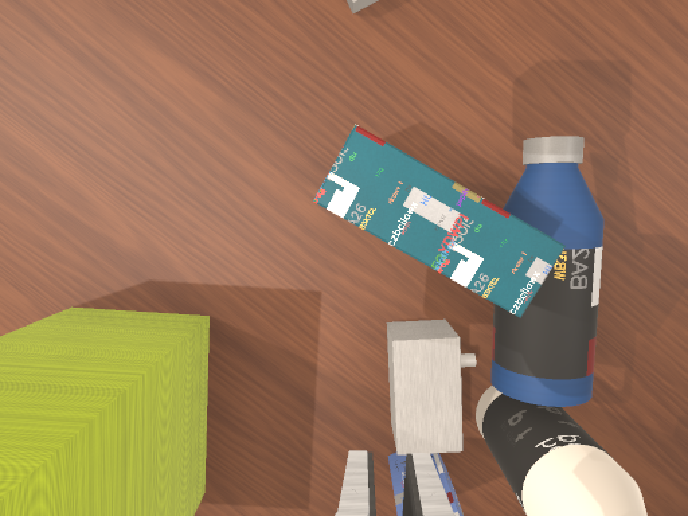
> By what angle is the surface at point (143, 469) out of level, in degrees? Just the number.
90
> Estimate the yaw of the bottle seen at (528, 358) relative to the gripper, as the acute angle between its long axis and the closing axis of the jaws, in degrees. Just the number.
88
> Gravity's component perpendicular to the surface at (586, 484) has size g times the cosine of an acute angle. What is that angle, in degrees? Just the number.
67
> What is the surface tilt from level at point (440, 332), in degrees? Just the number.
89
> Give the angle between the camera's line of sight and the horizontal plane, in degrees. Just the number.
82
